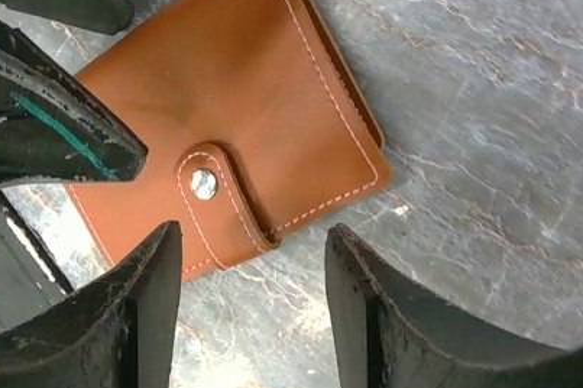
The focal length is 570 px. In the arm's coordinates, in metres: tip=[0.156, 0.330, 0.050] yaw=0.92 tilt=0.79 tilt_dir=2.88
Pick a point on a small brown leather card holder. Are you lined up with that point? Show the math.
Small brown leather card holder: at (235, 86)
Going straight down, the gripper lands at: (279, 213)
Gap right in the picture ≈ -0.015 m
Gap up in the picture ≈ 0.038 m
Picture right, in the arm's axes = (cos(yaw), sin(yaw)) = (cos(0.92), sin(0.92)) = (0.606, 0.796)
Picture up, in the arm's axes = (-sin(yaw), cos(yaw)) = (-0.796, 0.606)
Move = gap right × picture right + gap up × picture up = -0.015 × (0.606, 0.796) + 0.038 × (-0.796, 0.606) = (-0.039, 0.011) m
Target = tip + move = (0.156, 0.330) + (-0.039, 0.011) = (0.117, 0.341) m
Length of the move = √((-0.039)² + 0.011²) = 0.041 m
Lined up (within 0.02 m)? 0.041 ≥ 0.02, so no
